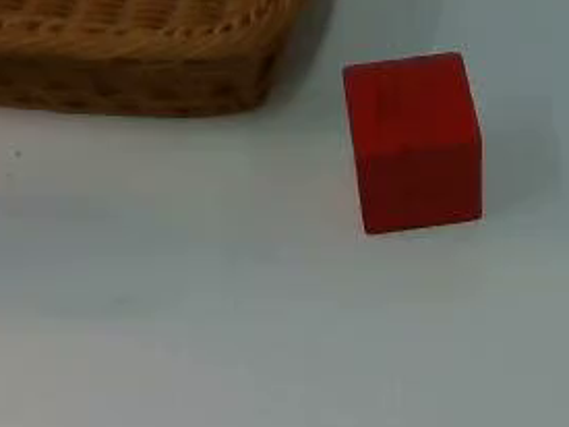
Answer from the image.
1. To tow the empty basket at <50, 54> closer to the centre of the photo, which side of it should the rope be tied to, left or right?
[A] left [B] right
[B] right
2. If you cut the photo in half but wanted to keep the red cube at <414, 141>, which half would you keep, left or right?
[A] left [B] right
[B] right
